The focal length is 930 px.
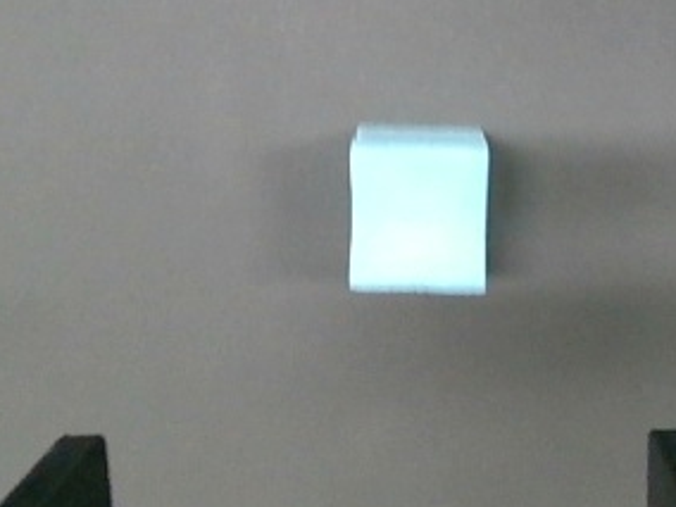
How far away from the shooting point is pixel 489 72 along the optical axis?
0.426m

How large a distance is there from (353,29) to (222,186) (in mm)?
99

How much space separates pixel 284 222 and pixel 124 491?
16.3cm

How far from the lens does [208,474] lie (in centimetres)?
49.2

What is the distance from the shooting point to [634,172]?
16.97 inches

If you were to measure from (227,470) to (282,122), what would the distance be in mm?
180

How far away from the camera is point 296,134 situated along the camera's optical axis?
443 millimetres

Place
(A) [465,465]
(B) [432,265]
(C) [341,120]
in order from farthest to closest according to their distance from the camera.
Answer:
(A) [465,465], (C) [341,120], (B) [432,265]

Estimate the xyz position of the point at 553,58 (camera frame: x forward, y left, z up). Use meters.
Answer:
(0.421, -0.101, 0.092)

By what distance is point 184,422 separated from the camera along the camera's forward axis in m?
0.486

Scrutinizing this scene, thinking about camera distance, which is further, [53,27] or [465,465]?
[465,465]

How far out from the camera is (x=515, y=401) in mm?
466

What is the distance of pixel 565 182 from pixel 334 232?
0.114 meters

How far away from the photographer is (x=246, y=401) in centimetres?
48.0

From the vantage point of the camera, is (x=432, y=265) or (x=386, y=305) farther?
(x=386, y=305)

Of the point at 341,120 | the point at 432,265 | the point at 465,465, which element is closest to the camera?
the point at 432,265

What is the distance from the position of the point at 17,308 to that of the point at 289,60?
0.182m

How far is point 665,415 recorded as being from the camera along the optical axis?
0.461 meters

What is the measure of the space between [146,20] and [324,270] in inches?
5.75

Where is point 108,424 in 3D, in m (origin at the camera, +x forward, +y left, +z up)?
(0.490, 0.113, -0.084)

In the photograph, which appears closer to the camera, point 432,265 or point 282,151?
point 432,265

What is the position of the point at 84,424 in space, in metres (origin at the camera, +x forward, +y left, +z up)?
(0.491, 0.125, -0.084)

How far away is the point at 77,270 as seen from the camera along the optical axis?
470 mm
